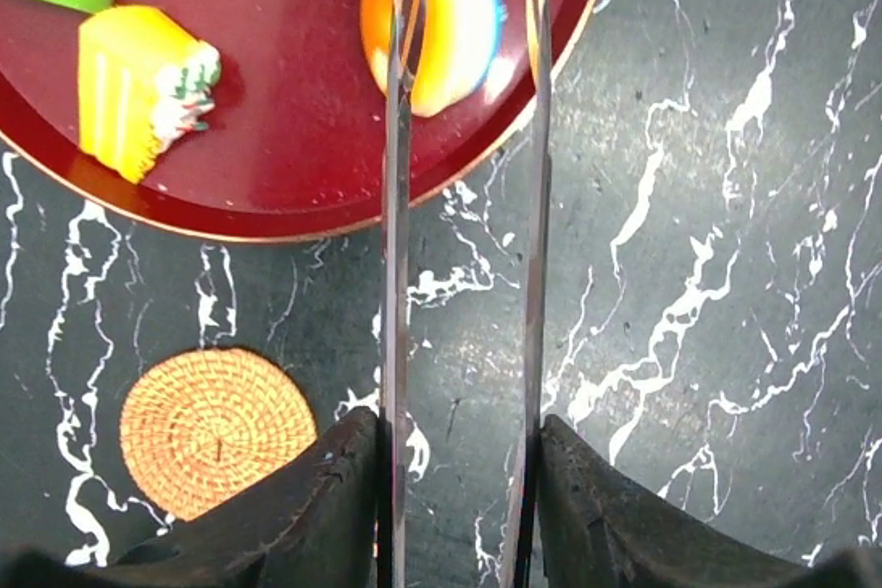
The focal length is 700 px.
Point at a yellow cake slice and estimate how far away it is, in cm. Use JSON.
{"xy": [149, 66], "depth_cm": 26.6}
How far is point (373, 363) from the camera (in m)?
0.348
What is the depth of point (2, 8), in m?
0.299
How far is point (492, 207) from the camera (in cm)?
32.8
